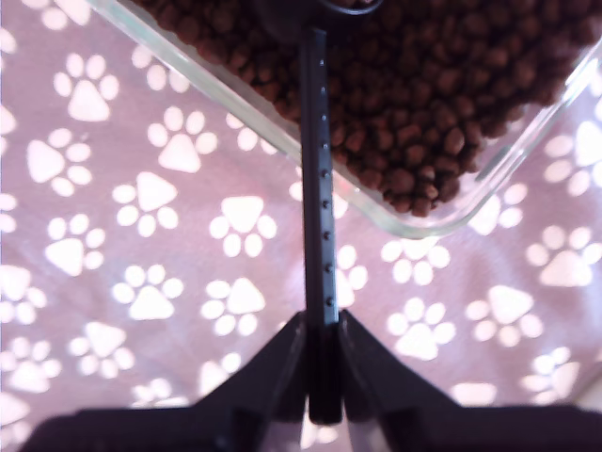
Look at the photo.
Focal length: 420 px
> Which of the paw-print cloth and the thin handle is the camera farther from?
the paw-print cloth
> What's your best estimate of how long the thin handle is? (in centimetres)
~11.6 centimetres
